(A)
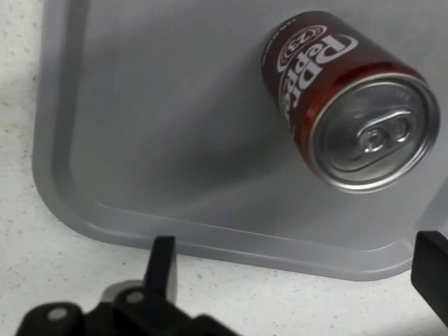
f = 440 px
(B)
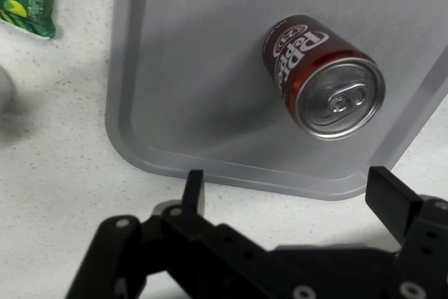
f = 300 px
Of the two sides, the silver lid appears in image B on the right.
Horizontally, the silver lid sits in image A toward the right.
